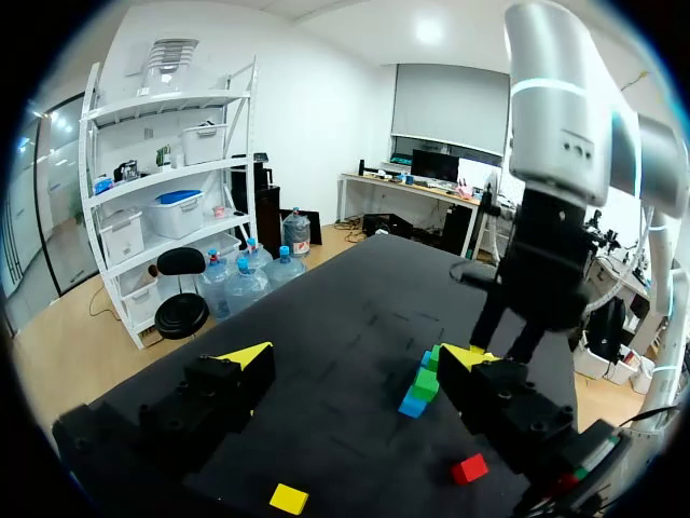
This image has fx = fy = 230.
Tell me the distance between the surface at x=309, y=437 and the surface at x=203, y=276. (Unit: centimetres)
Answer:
roughly 123.3cm
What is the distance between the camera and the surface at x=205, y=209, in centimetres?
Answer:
About 151.4cm from the camera.
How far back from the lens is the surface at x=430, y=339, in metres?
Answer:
Around 0.383m.
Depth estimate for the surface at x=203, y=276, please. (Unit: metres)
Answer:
Roughly 1.112m.
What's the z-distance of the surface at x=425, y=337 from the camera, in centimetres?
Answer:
I'd say 38.7cm.
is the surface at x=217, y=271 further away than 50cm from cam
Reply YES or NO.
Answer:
YES.
